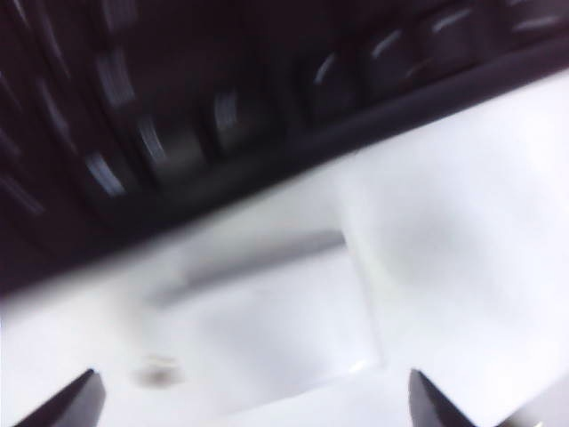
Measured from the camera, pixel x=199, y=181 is 0.132 metres away.
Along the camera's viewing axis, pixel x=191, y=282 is 0.159 metres out.
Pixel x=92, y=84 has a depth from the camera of 0.122 metres.
